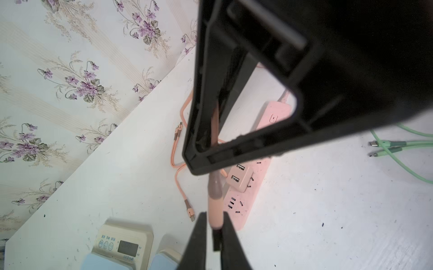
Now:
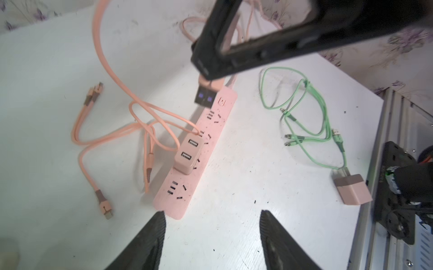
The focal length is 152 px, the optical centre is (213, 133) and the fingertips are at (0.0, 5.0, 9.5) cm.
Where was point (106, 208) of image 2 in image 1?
[191, 213]
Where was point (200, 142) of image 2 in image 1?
[249, 164]
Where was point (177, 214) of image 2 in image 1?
[236, 226]
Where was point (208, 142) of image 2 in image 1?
[261, 162]
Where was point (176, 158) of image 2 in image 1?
[227, 180]
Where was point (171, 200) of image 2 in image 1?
[231, 213]
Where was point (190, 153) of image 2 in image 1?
[238, 176]
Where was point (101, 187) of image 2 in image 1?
[188, 198]
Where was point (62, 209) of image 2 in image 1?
[169, 210]
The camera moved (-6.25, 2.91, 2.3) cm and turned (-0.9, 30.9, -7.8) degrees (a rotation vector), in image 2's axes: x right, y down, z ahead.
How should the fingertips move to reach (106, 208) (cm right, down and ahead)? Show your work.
Same point in image 1: (191, 213)
Lens distortion: small
With the camera's turn undone = (191, 213) rotated by (0.9, -30.9, 7.8) degrees = (75, 222)
Shift in x = 75 - 106 = -31 px
Pixels from centre = 75 - 213 = -138 px
Depth = (focal length · move right - pixels from centre · move ahead) / shift = (152 · (-6.25) - (-138) · 2.3) / (-31) = (-950 - (-317.4)) / (-31) = -632.6 / (-31) = 20.4 cm
Right of the camera ≈ -14.4 cm
Down from the camera ≈ 9.5 cm
From the fingertips = (right, down, depth) - fingertips = (-14.4, 9.5, 20.4) - (0.0, 5.0, 9.5) = (-14.4, 4.5, 10.9) cm
Between the fingers? no
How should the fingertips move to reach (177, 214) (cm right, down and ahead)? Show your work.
Same point in image 1: (236, 226)
Lens distortion: small
With the camera's turn undone = (236, 226) rotated by (0.9, -30.9, 7.8) degrees = (137, 228)
Shift in x = 137 - 177 = -40 px
Pixels from centre = 137 - 213 = -76 px
Depth = (focal length · move right - pixels from centre · move ahead) / shift = (152 · (-6.25) - (-76) · 2.3) / (-40) = (-950 - (-174.8)) / (-40) = -775.2 / (-40) = 19.4 cm
Right of the camera ≈ -4.7 cm
Down from the camera ≈ 9.7 cm
From the fingertips = (right, down, depth) - fingertips = (-4.7, 9.7, 19.4) - (0.0, 5.0, 9.5) = (-4.7, 4.7, 9.9) cm
Between the fingers? no
